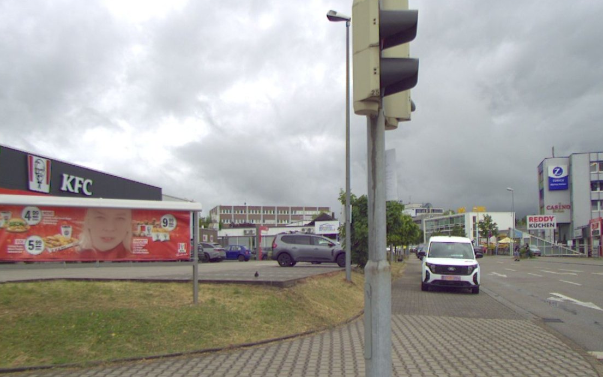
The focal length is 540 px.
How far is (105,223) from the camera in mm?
8480

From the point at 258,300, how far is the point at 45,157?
24339 mm

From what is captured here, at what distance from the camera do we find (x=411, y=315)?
10.3 metres

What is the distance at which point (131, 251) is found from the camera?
8.62 metres

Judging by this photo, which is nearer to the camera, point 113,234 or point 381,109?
point 381,109

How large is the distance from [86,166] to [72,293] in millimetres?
26152

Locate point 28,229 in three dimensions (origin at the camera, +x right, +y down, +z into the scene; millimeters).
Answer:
(-4020, 593, 7920)

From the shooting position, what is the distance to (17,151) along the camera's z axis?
27490 millimetres

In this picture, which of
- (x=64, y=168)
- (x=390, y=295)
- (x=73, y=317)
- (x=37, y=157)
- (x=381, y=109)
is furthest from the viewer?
(x=64, y=168)

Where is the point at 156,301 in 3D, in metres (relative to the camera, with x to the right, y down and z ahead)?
(-2.42, 1.83, 8.92)

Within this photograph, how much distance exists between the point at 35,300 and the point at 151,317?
83.5 inches

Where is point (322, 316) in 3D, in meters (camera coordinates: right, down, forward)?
(0.37, 2.19, 9.45)

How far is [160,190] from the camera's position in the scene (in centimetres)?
4272

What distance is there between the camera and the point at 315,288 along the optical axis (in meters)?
11.2

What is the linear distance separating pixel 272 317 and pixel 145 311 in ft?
6.60

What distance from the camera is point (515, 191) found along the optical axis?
7131 centimetres

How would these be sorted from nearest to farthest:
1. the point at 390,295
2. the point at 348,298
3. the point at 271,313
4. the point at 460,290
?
the point at 271,313 < the point at 348,298 < the point at 390,295 < the point at 460,290

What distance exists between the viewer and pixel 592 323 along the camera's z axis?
32.0ft

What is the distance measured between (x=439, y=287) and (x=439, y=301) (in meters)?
4.78

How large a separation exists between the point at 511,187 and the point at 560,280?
54.0m

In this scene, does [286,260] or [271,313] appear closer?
[271,313]

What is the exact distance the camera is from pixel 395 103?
349 centimetres
